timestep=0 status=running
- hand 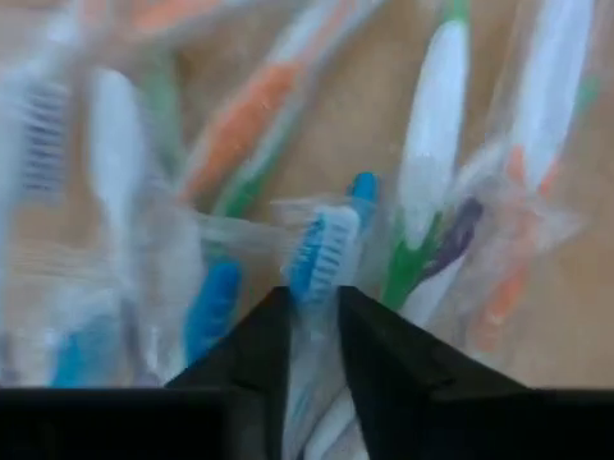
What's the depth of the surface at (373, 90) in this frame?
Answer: 5.1 in
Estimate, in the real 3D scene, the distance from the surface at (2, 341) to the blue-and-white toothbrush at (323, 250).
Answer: 4.6 in
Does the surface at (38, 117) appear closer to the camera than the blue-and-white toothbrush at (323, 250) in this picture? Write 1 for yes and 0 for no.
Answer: 0
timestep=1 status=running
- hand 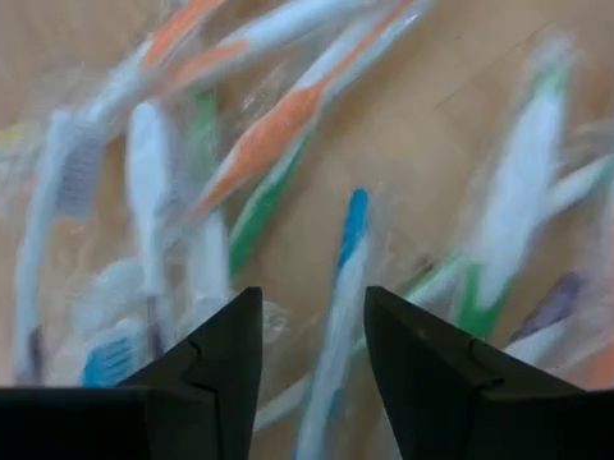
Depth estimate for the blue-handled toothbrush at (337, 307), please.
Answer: 5.2 in
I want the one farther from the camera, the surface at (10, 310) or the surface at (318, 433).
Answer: the surface at (10, 310)
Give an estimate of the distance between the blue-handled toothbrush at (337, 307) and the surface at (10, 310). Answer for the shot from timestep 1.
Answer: 5.4 in
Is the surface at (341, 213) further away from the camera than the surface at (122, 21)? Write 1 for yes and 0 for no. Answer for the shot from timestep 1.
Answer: 0
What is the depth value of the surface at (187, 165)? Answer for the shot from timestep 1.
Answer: 5.1 in
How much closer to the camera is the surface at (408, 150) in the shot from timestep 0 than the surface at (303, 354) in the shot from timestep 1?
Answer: 0.8 in
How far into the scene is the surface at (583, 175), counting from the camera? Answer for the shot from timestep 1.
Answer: 5.1 in
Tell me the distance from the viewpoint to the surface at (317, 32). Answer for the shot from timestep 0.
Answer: 4.8 in
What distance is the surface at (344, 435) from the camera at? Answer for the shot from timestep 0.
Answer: 4.8 in
